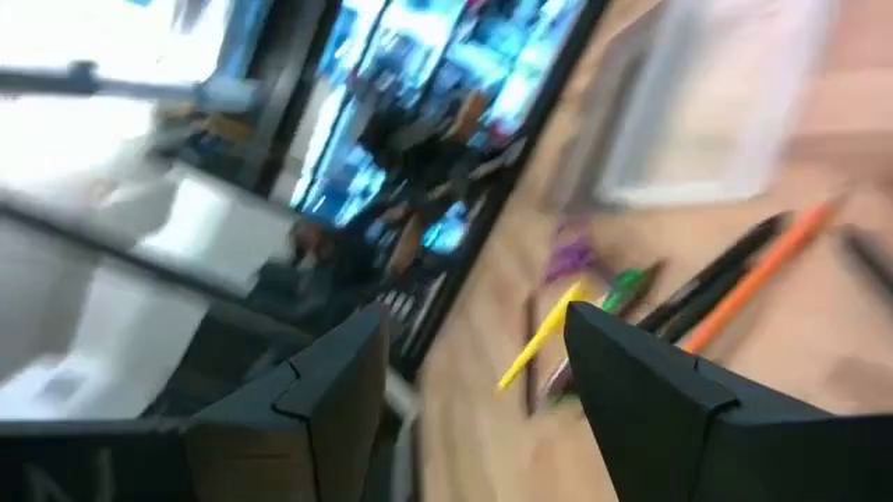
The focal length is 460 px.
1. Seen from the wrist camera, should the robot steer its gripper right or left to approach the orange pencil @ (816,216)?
Right
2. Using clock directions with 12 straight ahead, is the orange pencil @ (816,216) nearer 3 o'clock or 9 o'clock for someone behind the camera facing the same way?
3 o'clock
